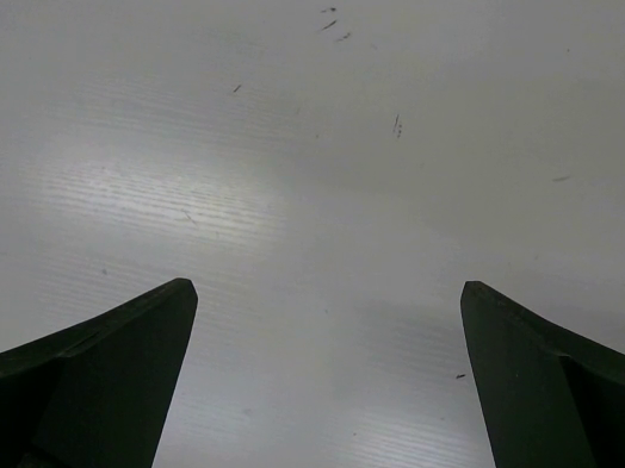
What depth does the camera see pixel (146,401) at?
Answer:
11.8 centimeters.
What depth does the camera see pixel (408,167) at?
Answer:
32.2 centimeters.
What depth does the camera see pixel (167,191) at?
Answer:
33.6 centimeters.
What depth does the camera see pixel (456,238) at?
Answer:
31.8 centimeters.
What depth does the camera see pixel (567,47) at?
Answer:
31.3 centimeters.
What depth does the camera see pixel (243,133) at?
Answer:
33.2 centimeters.
